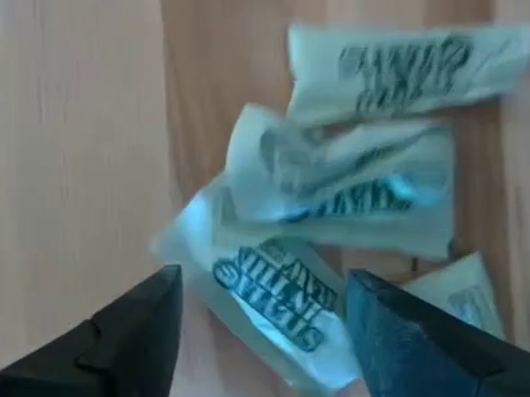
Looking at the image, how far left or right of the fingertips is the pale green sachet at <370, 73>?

Probably 24 mm to the right.

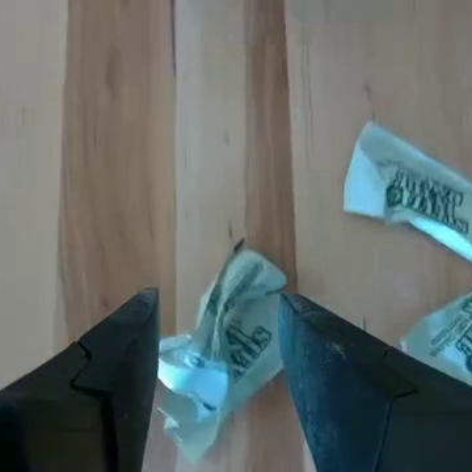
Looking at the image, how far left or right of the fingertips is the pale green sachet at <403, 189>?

Probably 68 mm to the right.

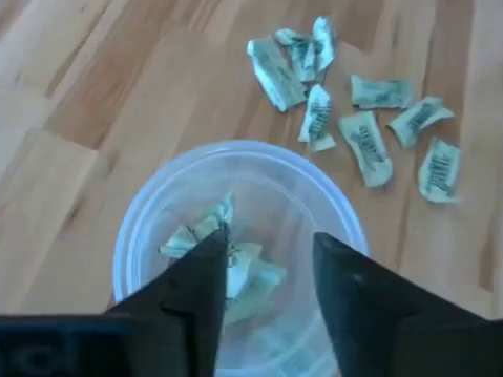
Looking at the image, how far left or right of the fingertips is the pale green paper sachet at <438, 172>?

Probably 149 mm to the right.

